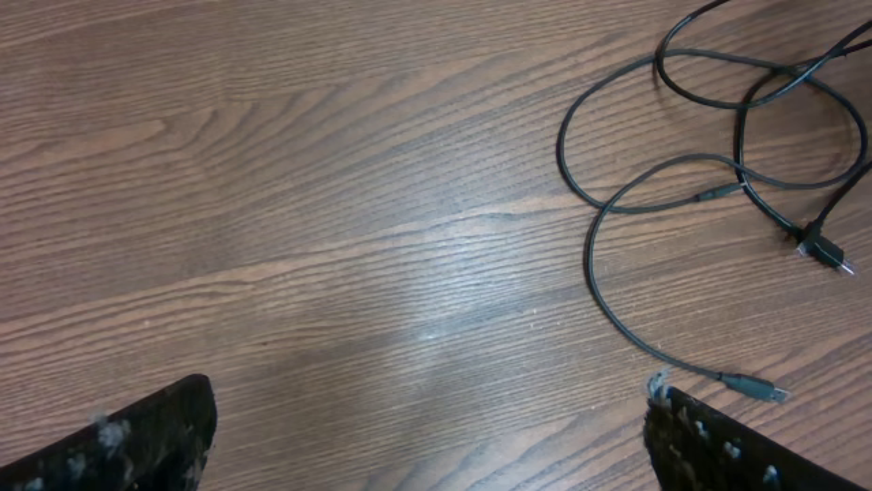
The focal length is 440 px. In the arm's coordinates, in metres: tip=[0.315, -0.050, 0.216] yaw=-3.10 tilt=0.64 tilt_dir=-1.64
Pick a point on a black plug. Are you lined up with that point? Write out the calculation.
Black plug: at (815, 246)
Where the gripper would land if lowered vertically: (410, 350)
Offset right in the image: about 0.318 m
Offset up in the image: about 0.080 m
Image right, in the arm's axes = (cos(yaw), sin(yaw)) = (cos(-3.10), sin(-3.10)) = (-0.999, -0.042)
Image up, in the arm's axes = (-sin(yaw), cos(yaw)) = (0.042, -0.999)
Move = offset right * image right + offset up * image up = 0.318 * (-0.999, -0.042) + 0.080 * (0.042, -0.999) = (-0.314, -0.093) m
Target = tip + move = (0.315, -0.050) + (-0.314, -0.093) = (0.001, -0.143) m
Distance to move = sqrt((-0.314)^2 + (-0.093)^2) = 0.327 m
Lined up (within 0.02 m)? 0.327 >= 0.02, so no
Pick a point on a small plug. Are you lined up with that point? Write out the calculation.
Small plug: at (745, 383)
Where the gripper would land if lowered vertically: (410, 350)
Offset right in the image: about 0.248 m
Offset up in the image: about -0.024 m
Image right, in the arm's axes = (cos(yaw), sin(yaw)) = (cos(-3.10), sin(-3.10)) = (-0.999, -0.042)
Image up, in the arm's axes = (-sin(yaw), cos(yaw)) = (0.042, -0.999)
Move = offset right * image right + offset up * image up = 0.248 * (-0.999, -0.042) + (-0.024) * (0.042, -0.999) = (-0.249, 0.014) m
Target = tip + move = (0.315, -0.050) + (-0.249, 0.014) = (0.066, -0.036) m
Distance to move = sqrt((-0.249)^2 + 0.014^2) = 0.249 m
Lined up (within 0.02 m)? 0.249 >= 0.02, so no
